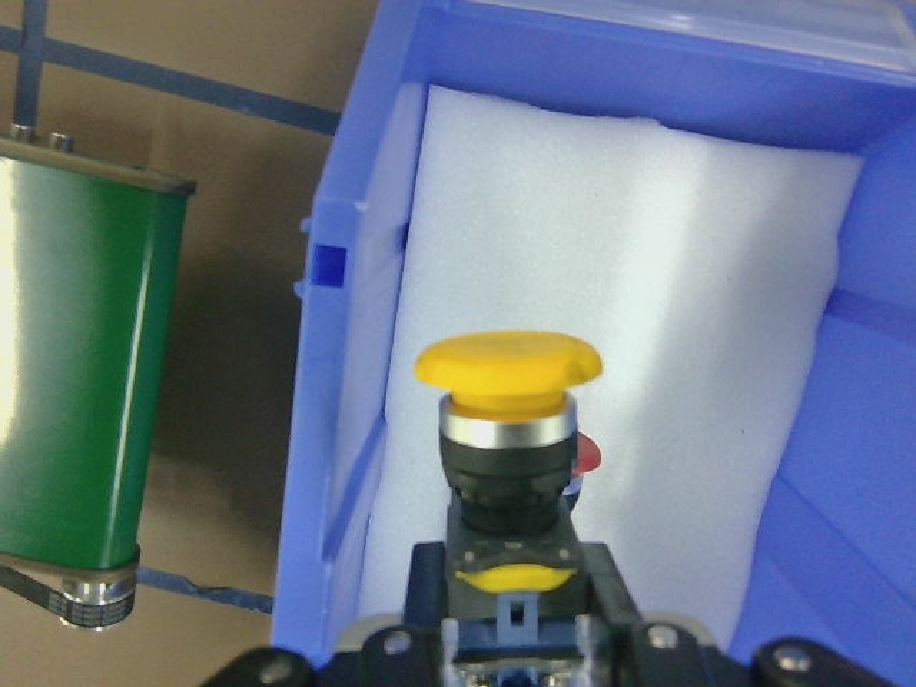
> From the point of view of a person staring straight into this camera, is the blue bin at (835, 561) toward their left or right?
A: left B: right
A
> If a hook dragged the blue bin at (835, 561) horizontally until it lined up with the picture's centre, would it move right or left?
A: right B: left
B
